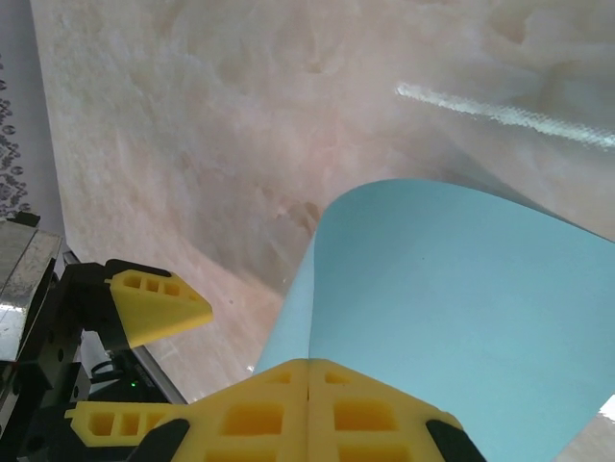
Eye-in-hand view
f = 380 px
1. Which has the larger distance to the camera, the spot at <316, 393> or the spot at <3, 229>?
spot at <3, 229>
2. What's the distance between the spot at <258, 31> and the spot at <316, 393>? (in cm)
19
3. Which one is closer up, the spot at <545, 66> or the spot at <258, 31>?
spot at <545, 66>
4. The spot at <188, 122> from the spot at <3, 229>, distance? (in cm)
15
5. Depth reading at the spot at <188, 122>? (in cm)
26
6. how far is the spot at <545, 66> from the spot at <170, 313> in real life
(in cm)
21
